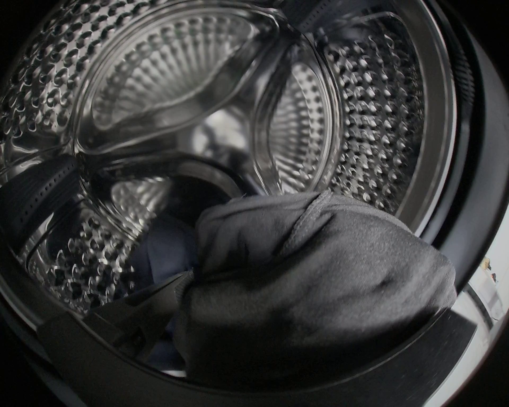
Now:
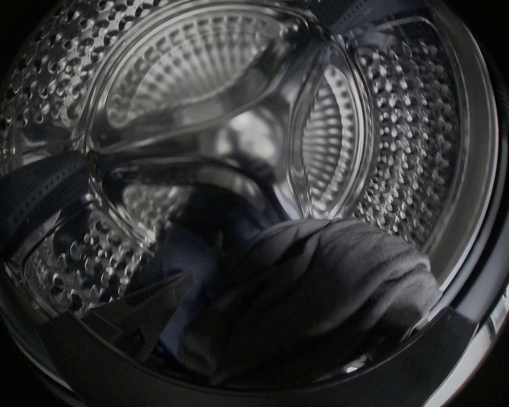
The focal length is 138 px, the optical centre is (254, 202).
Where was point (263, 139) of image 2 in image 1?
[235, 134]
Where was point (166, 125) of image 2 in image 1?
[147, 126]
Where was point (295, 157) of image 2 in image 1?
[262, 149]
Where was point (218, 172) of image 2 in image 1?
[195, 166]
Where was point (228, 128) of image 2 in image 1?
[203, 126]
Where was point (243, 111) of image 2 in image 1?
[216, 110]
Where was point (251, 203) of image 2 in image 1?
[226, 192]
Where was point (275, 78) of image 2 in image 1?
[245, 77]
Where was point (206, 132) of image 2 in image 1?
[183, 131]
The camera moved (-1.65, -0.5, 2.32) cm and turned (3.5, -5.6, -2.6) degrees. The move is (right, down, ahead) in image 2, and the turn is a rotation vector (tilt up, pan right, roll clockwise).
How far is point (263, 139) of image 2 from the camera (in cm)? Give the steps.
In image 1: (235, 134)
Lens distortion: too large to triangulate
Depth by eye ≈ 16.6 cm
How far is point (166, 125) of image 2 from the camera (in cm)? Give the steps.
In image 1: (147, 126)
Lens distortion: too large to triangulate
Depth by eye ≈ 13.9 cm
